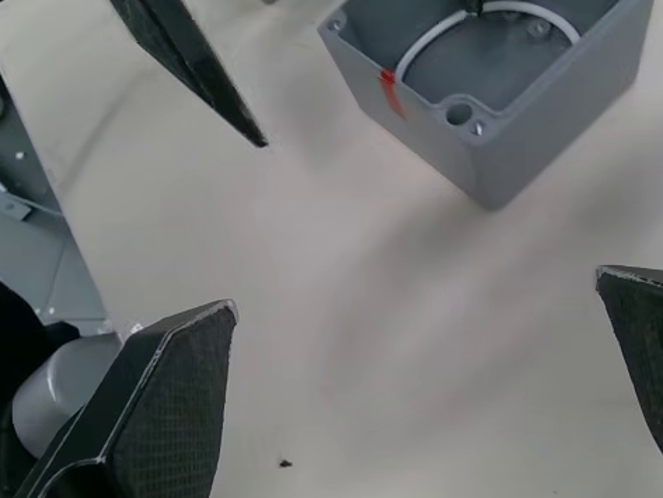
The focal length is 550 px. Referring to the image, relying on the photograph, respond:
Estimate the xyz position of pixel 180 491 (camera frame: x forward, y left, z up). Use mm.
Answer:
(74, 20, -33)

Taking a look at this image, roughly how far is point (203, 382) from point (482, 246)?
0.373 ft

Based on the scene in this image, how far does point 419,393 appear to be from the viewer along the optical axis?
0.164m

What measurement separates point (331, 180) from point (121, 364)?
14.1 centimetres

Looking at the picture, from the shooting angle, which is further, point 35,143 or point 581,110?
point 35,143

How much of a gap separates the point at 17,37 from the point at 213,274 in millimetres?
204

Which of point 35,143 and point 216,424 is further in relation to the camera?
point 35,143

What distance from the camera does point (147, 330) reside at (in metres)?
0.084

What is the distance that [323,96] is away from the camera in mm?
225

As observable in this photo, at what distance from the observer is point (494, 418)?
0.500ft

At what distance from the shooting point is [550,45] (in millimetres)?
186

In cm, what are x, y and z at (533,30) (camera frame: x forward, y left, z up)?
(18.9, -7.1, 7.7)

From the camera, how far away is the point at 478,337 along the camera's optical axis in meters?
0.164

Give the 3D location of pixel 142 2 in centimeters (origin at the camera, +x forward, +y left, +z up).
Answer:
(13.3, 4.4, 5.8)

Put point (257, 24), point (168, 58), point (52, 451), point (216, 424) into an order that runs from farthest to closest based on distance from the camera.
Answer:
point (257, 24)
point (168, 58)
point (216, 424)
point (52, 451)

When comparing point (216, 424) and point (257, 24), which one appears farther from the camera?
point (257, 24)

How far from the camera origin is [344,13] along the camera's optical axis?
172 millimetres

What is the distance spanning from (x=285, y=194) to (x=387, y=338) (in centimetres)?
7.1

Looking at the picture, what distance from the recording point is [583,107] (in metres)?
0.161

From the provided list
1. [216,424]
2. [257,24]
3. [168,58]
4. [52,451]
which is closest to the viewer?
[52,451]

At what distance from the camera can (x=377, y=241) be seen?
0.190m

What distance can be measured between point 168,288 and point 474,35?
0.148 m
